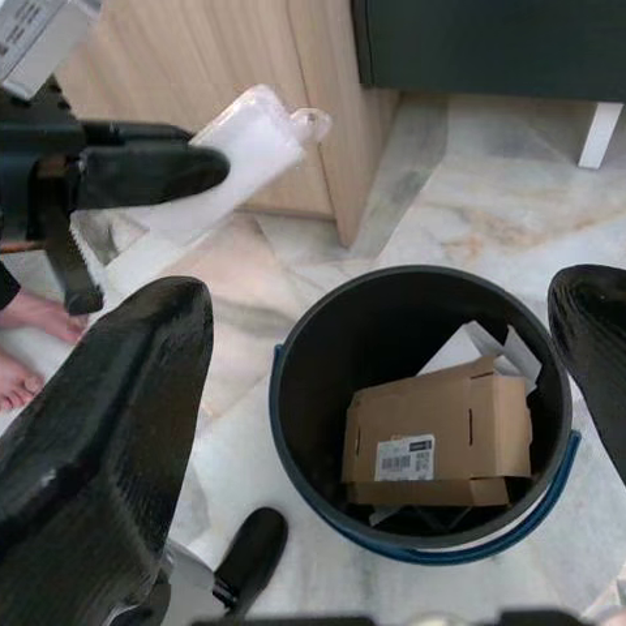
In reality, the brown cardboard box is 154 millimetres wide.
